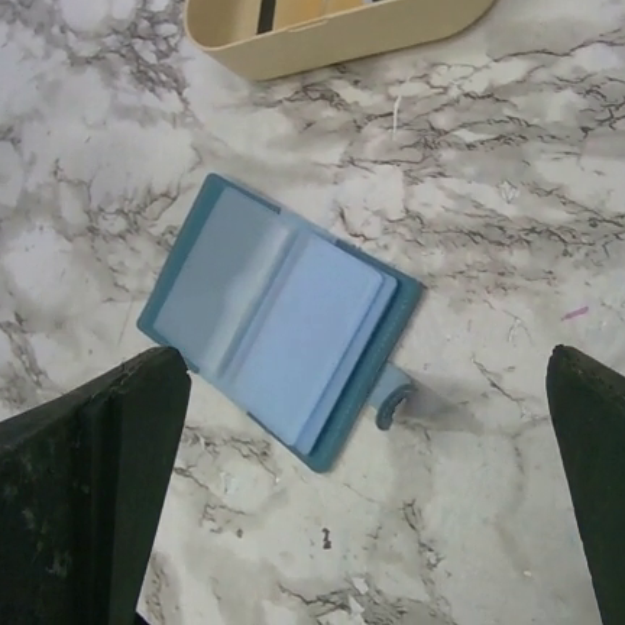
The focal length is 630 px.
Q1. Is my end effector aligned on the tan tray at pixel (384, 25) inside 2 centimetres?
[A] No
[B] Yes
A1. A

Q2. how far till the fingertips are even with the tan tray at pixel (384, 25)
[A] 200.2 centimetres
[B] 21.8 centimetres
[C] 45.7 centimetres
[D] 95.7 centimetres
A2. B

